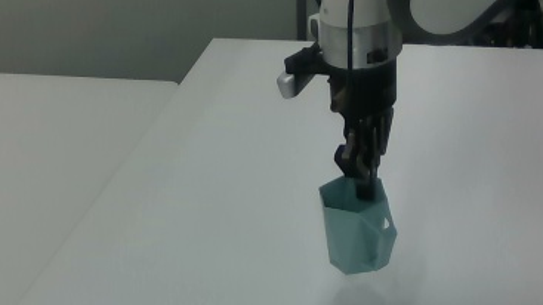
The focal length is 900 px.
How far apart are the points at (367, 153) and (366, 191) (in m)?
0.056
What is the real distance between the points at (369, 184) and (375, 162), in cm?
2.8
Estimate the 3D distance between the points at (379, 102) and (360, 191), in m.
0.132
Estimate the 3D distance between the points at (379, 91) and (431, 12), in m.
0.172
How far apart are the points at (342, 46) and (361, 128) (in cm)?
10.4
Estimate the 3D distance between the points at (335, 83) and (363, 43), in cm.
6.7
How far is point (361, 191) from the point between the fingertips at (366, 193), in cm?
1.8
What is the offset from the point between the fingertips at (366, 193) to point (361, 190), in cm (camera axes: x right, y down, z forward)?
-0.9, -0.2, -1.6
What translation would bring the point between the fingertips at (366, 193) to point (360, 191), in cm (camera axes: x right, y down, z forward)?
-1.1, 0.0, -1.5
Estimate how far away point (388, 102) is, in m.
1.020
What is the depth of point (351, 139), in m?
1.035
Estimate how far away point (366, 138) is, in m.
1.052
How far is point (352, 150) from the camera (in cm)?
103.2
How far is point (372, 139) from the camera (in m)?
1.053
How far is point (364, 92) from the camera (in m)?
1.004
